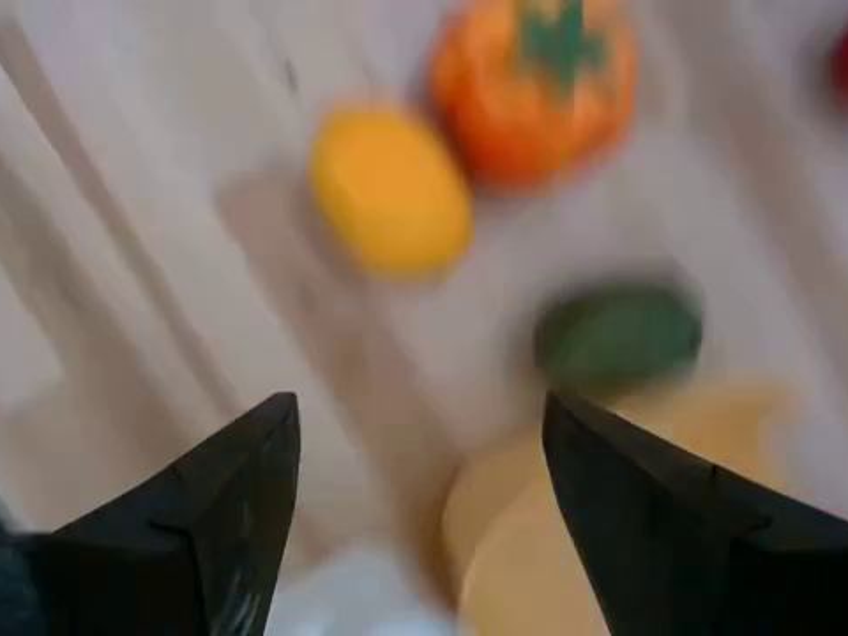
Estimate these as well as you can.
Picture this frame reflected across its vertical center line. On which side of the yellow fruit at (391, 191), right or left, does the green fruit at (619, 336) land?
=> Left.
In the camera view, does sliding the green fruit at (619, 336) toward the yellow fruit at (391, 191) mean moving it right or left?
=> Left.
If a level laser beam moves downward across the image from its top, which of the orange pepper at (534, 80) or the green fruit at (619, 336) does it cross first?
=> The orange pepper.
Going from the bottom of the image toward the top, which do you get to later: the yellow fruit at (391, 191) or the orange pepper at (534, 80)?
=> The orange pepper.
